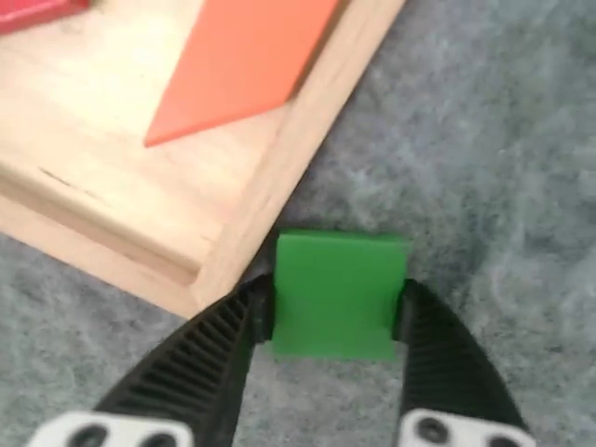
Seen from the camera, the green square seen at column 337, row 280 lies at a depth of five inches.
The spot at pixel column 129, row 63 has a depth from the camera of four inches.
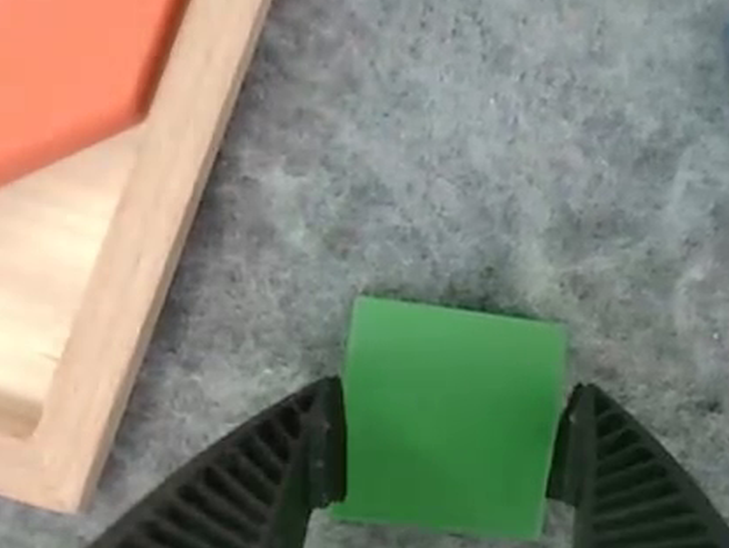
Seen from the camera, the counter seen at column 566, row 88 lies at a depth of six inches.
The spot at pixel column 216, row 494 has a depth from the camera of four inches.
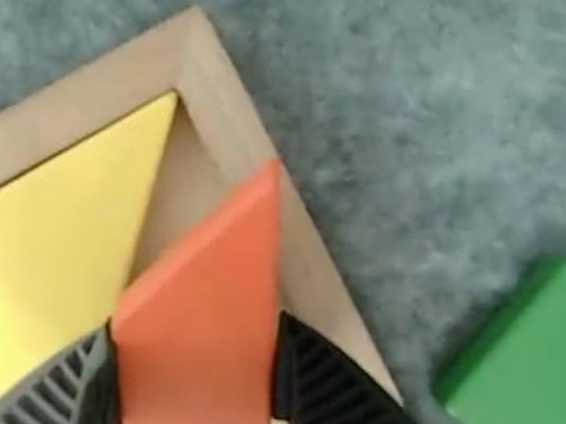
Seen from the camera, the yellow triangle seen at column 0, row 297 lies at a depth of four inches.
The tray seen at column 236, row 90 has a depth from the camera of four inches.
